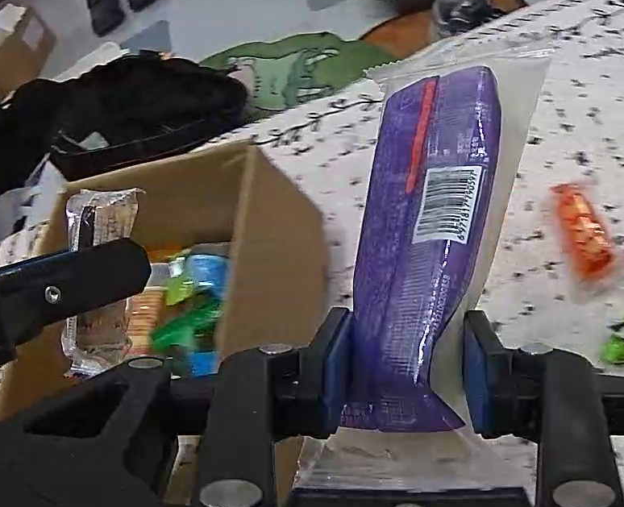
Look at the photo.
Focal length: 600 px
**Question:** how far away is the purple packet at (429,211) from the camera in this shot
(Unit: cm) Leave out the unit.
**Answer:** 13.7

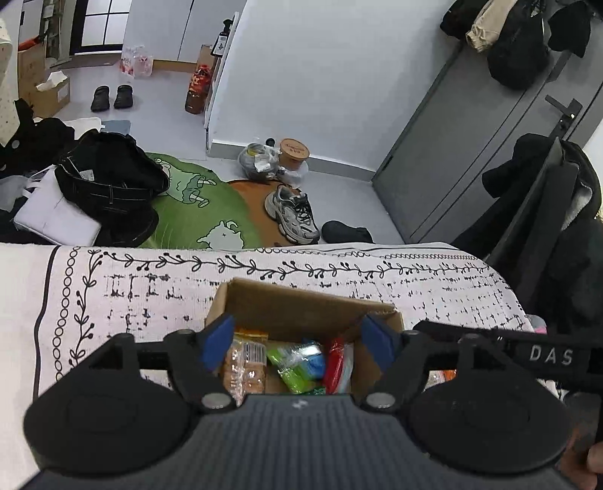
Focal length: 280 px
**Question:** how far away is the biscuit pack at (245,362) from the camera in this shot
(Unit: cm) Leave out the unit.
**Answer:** 23.3

